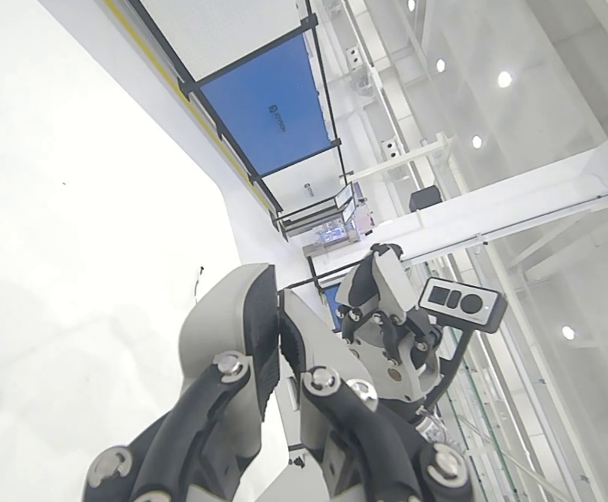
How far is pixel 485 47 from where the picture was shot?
3701 millimetres

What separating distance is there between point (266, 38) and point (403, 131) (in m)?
2.986

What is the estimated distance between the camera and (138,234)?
0.380 metres

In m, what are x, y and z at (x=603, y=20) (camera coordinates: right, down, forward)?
(2.021, -1.568, 2.633)

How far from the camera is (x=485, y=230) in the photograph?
2.885 metres

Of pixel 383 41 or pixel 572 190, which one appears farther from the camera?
pixel 383 41

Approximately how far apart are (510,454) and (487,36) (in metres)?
4.805

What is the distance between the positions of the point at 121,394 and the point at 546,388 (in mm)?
4833

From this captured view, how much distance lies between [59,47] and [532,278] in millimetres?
4622

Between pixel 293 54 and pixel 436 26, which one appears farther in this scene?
pixel 436 26

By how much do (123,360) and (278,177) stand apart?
3.190 meters

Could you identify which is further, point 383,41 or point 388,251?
point 383,41

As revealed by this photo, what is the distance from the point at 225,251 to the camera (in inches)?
25.45

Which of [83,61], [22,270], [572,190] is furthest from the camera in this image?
[572,190]

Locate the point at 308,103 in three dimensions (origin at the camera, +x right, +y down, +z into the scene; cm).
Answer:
(0.6, -109.4, 257.9)

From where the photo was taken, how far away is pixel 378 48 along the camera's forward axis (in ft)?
15.826

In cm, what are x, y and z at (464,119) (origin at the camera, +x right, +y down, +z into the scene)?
(182.7, -151.8, 423.1)

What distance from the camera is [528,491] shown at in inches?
166.64

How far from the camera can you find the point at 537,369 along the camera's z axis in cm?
400.0

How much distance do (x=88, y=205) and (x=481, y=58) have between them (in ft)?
14.530

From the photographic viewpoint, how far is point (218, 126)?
2.526 metres

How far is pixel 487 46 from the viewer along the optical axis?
144.83 inches

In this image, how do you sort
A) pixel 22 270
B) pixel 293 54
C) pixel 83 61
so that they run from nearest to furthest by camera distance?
pixel 22 270
pixel 83 61
pixel 293 54
